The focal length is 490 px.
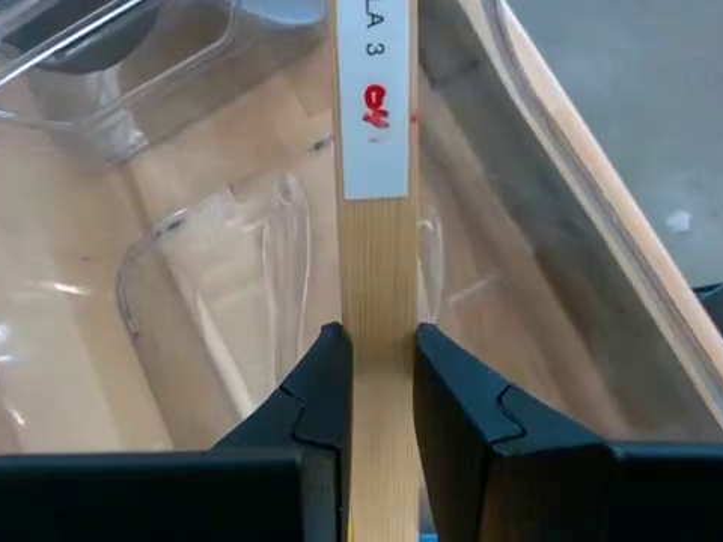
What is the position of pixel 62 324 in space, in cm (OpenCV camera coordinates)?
(-12.9, 2.3, 20.6)

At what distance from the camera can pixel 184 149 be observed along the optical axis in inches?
8.29

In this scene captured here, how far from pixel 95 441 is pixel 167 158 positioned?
123 mm

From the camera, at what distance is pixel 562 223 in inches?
7.27

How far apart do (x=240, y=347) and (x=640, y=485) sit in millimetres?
175

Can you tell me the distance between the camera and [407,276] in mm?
104

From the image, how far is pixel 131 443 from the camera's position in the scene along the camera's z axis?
0.644ft

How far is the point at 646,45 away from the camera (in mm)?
205

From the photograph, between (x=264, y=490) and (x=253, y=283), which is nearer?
(x=264, y=490)

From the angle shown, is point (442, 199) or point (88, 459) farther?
point (442, 199)

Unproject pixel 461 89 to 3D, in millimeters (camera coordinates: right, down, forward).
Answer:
(40, -73, 197)

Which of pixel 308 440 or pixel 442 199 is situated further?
pixel 442 199

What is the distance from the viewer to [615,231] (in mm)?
178

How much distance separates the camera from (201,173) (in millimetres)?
208

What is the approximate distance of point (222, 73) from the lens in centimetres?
21.1

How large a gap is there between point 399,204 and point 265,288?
0.114 m

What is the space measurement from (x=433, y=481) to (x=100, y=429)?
0.167 m

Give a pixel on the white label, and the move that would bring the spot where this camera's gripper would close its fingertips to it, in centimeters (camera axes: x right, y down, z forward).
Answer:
[374,104], offset (-0.4, -4.8, -2.3)
